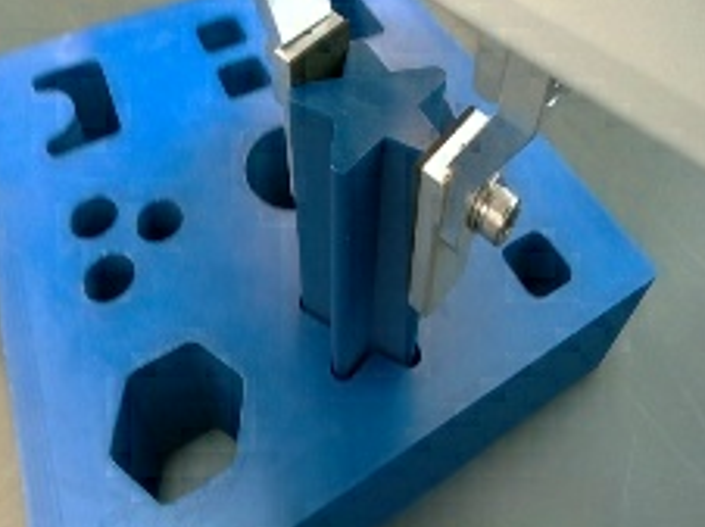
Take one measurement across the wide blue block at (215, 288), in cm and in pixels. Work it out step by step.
Actual span ~ 24.2 cm
Opposite edges: (38, 48), (385, 517)
Apparent span = sqrt((385 - 38)**2 + (517 - 48)**2) = 583 px
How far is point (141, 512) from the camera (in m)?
0.144
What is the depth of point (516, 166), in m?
0.222
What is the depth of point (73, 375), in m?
0.163
